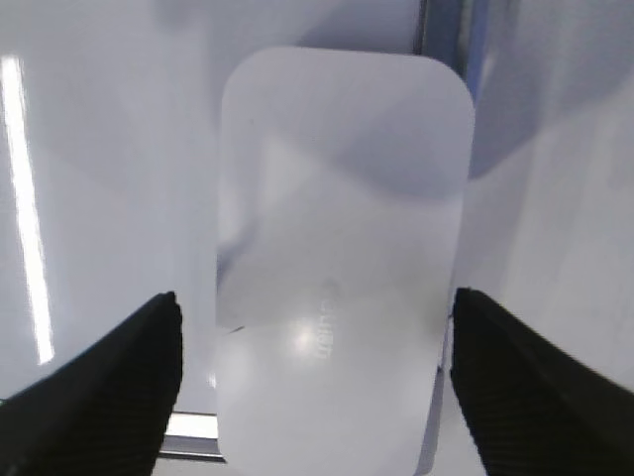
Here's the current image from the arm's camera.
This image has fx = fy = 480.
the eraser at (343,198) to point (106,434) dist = 0.071 meters
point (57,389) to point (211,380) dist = 0.114 meters
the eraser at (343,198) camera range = 0.122 meters
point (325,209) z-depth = 0.123 meters
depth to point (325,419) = 0.141 meters
